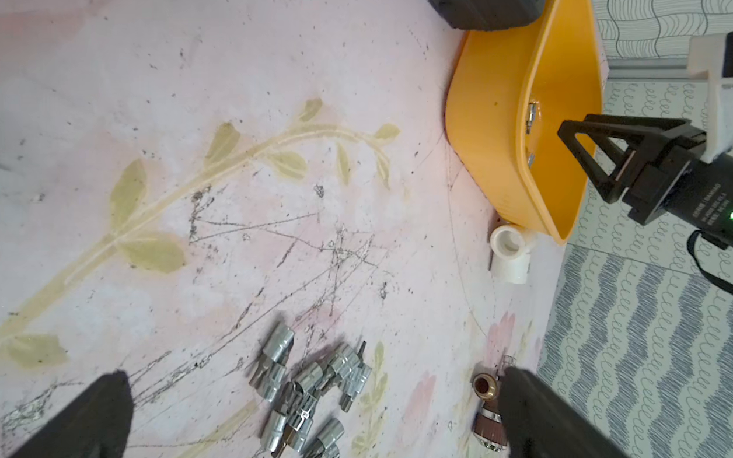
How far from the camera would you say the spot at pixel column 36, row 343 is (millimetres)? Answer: About 130 millimetres from the camera.
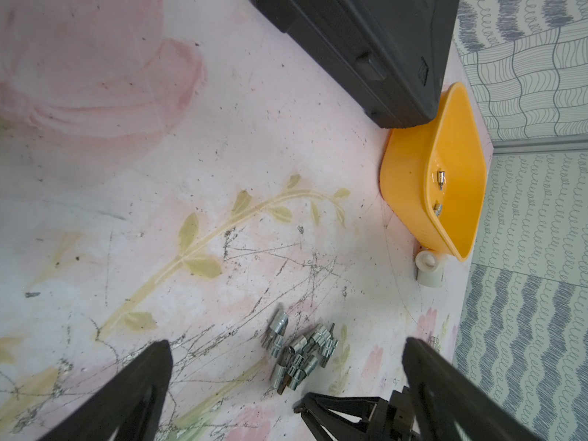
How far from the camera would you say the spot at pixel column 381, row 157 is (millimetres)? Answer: About 324 millimetres from the camera.
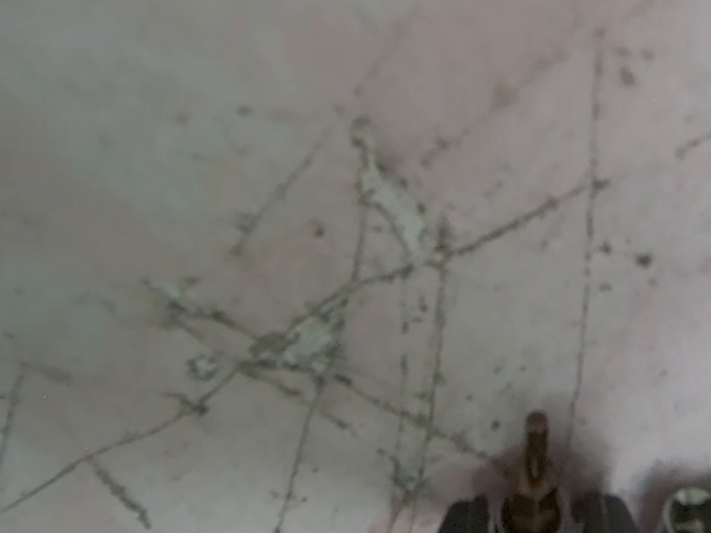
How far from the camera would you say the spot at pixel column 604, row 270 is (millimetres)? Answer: About 68 millimetres from the camera.
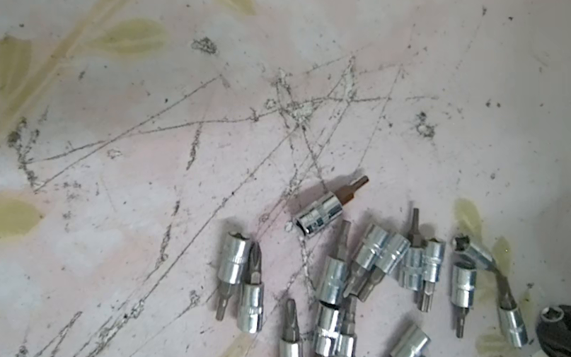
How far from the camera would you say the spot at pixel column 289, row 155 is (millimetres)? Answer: About 206 millimetres from the camera.
